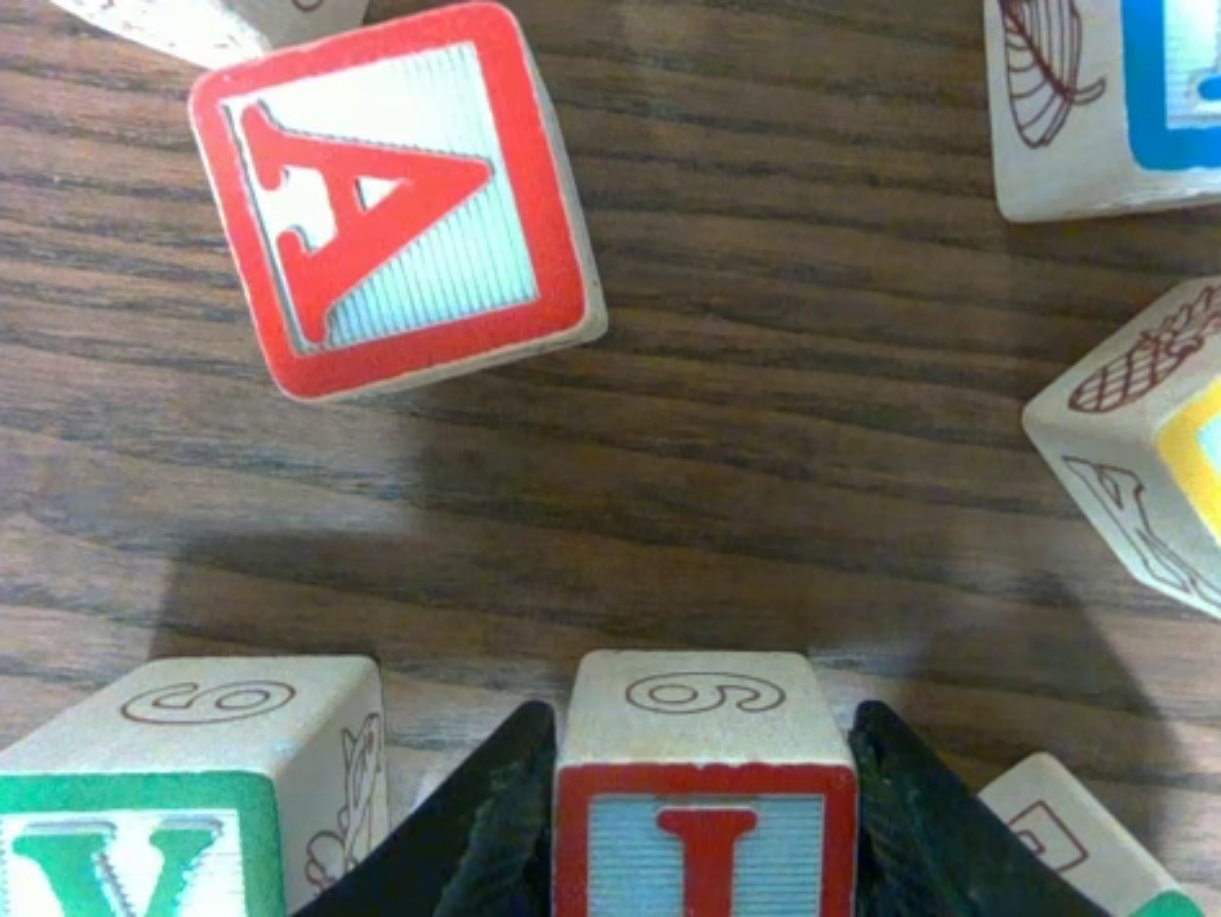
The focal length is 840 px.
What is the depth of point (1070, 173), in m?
0.086
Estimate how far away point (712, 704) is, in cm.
9.0
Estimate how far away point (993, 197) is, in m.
0.104
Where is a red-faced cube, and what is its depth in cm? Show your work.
Location: (382, 140)
Endpoints: (234, 251), (564, 160)
Size in the image = sqrt((564 - 234)^2 + (251 - 160)^2) = 342 px
True size: about 3.0 cm
Depth = focal length * true size / size in the image = 840 * 3.0 / 342 = 7.4 cm
